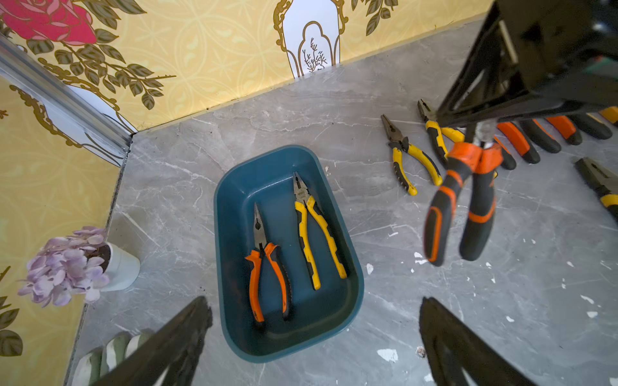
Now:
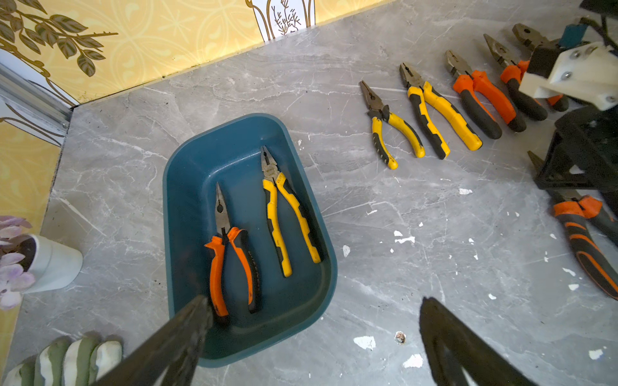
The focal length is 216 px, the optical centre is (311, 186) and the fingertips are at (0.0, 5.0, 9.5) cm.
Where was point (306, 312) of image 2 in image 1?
[333, 323]
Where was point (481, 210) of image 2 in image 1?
[497, 236]
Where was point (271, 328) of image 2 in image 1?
[301, 335]
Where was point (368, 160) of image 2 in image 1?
[389, 186]
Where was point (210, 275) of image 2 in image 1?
[249, 285]
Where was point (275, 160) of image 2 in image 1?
[305, 184]
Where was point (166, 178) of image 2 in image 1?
[216, 198]
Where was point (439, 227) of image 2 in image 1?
[457, 250]
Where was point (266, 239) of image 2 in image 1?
[298, 255]
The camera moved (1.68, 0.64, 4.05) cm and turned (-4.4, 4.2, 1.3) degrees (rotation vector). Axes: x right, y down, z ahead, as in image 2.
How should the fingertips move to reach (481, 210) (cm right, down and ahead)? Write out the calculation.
In image 1: (497, 236)
Lens distortion: small
With the camera's turn undone = (497, 236) rotated by (4.4, -4.2, -1.3) degrees = (470, 213)
Disparity in x = 470 - 481 = -11 px
Pixels from centre = 470 - 311 = 159 px
Depth = (focal length * move right - pixels from centre * move ahead) / disparity = (216 * 1.68 - 159 * 4.05) / (-11) = (362.88 - 643.95) / (-11) = -281.07 / (-11) = 25.6 cm
Right of the camera: about 20.2 cm
Down from the camera: about 2.6 cm
From the fingertips = (right, down, depth) - fingertips = (20.2, 2.6, 25.6) - (0.0, 5.0, 9.5) = (20.2, -2.4, 16.1) cm
Between the fingers? no
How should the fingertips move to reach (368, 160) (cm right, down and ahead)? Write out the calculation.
In image 1: (389, 186)
Lens distortion: small
With the camera's turn undone = (389, 186) rotated by (4.4, -4.2, -1.3) degrees = (372, 168)
Disparity in y = 168 - 160 = 8 px, too small to triangulate
Depth: about 31.1 cm
Right of the camera = (x - centre x) * depth / focal length = (368 - 311) * 31.1 / 216 = 8.2 cm
Down from the camera = (y - centre y) * depth / focal length = (160 - 186) * 31.1 / 216 = -3.7 cm
From the fingertips = (right, down, depth) - fingertips = (8.2, -3.7, 31.1) - (0.0, 5.0, 9.5) = (8.2, -8.7, 21.6) cm
Between the fingers? no
